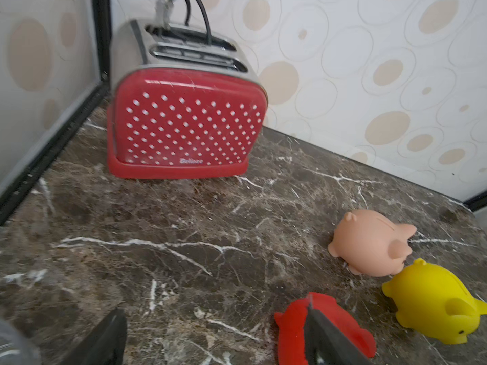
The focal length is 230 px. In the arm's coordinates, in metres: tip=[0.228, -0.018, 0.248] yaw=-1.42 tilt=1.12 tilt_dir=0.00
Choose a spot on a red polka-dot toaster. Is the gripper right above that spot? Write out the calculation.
Red polka-dot toaster: pixel (186, 111)
Going straight down, the gripper lands at: (156, 354)
Offset right in the image ≈ -0.010 m (as if seen from straight overhead; perspective puts the point's pixel right of the landing spot)
Offset up in the image ≈ 0.270 m
Image right, in the arm's axes = (cos(yaw), sin(yaw)) = (cos(-1.42), sin(-1.42)) = (0.150, -0.989)
Image up, in the arm's axes = (-sin(yaw), cos(yaw)) = (0.989, 0.150)
Move = offset right × image right + offset up × image up = -0.010 × (0.150, -0.989) + 0.270 × (0.989, 0.150) = (0.266, 0.050) m
Goal = tip + move = (0.228, -0.018) + (0.266, 0.050) = (0.494, 0.032) m
Distance to move = √(0.266² + 0.050²) = 0.271 m
Lined up (within 0.02 m)? 0.271 ≥ 0.02, so no
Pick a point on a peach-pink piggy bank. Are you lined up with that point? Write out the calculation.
Peach-pink piggy bank: pixel (369, 242)
Going straight down, the gripper lands at: (156, 354)
Offset right in the image ≈ 0.331 m
Offset up in the image ≈ 0.151 m
Image right, in the arm's axes = (cos(yaw), sin(yaw)) = (cos(-1.42), sin(-1.42)) = (0.150, -0.989)
Image up, in the arm's axes = (-sin(yaw), cos(yaw)) = (0.989, 0.150)
Move = offset right × image right + offset up × image up = 0.331 × (0.150, -0.989) + 0.151 × (0.989, 0.150) = (0.199, -0.305) m
Goal = tip + move = (0.228, -0.018) + (0.199, -0.305) = (0.427, -0.323) m
Distance to move = √(0.199² + (-0.305)²) = 0.364 m
Lined up (within 0.02 m)? 0.364 ≥ 0.02, so no
